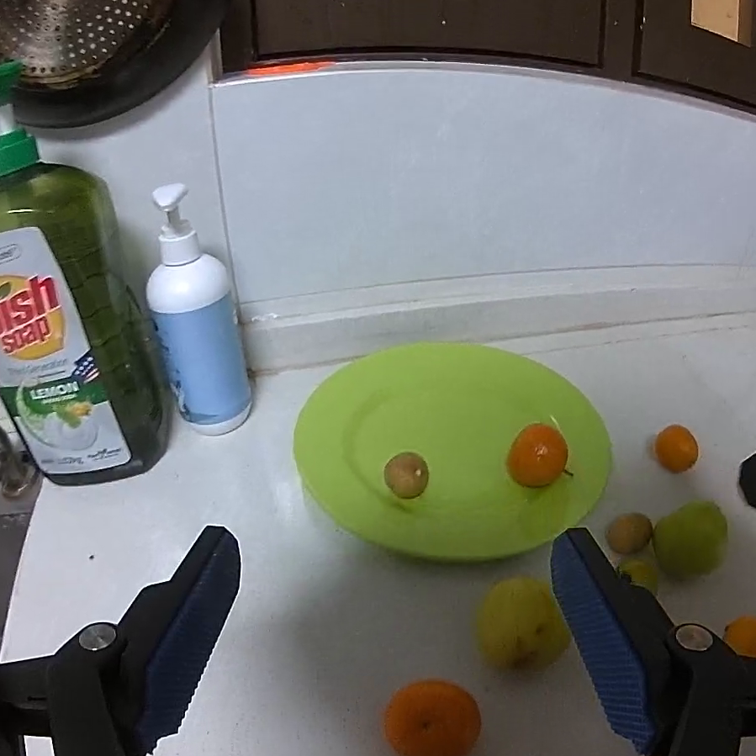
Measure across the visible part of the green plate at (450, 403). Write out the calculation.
Actual size ~ 21.5 cm
Opposite edges: (294, 452), (610, 452)
Apparent size = 610 - 294 = 316 px
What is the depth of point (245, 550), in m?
0.297
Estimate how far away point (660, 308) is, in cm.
51.4
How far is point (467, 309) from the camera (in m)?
0.459
